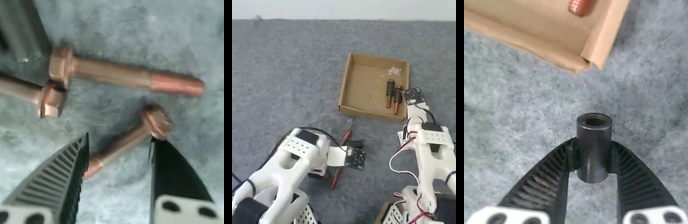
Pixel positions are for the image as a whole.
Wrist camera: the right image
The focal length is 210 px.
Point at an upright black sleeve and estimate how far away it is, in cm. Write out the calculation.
Position in the image: (594, 139)
Opposite edges: (594, 112), (594, 182)
Apparent size = 182 - 112 = 70 px
Real size ~ 3.8 cm
Depth = focal length * real size / apparent size = 210 * 3.8 / 70 = 11.4 cm
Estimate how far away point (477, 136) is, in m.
0.122
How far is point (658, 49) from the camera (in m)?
0.119
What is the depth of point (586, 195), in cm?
13.3
